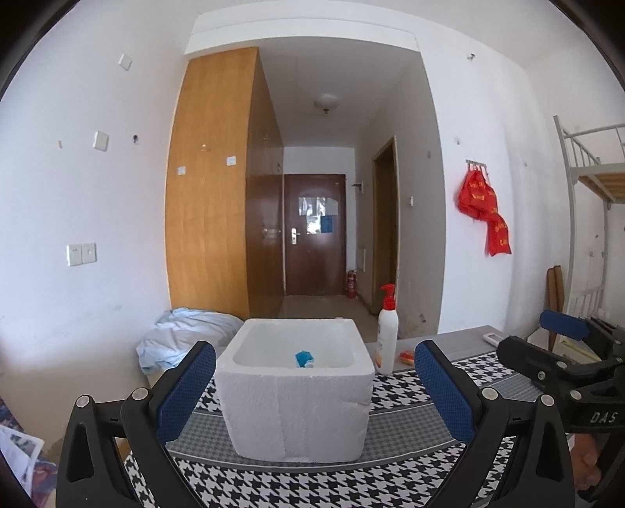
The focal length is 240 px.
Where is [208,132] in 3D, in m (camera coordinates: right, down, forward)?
(-0.706, -0.935, 1.302)

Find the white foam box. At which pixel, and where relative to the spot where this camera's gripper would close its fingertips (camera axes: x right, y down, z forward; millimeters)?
(297, 406), offset (-19, 112, 103)

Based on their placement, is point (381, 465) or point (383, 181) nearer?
point (381, 465)

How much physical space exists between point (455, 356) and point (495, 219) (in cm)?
128.5

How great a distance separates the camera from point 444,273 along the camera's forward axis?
4.618ft

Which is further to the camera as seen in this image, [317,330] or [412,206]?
[412,206]

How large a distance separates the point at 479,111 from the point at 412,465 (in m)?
2.15

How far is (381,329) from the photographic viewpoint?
1.576ft

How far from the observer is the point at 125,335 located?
3.110ft

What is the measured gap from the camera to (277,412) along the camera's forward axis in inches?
9.27

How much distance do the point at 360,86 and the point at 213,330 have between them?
8.208ft

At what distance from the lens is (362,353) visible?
27.7 centimetres

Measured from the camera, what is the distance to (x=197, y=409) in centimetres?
35.3

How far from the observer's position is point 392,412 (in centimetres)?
35.8

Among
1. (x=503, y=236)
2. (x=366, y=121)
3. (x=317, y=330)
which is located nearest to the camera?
(x=317, y=330)

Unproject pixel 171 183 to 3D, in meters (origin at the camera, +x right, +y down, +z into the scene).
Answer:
(-0.967, -0.596, 1.342)

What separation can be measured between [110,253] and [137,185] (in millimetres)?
437

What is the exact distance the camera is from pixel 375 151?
2662mm
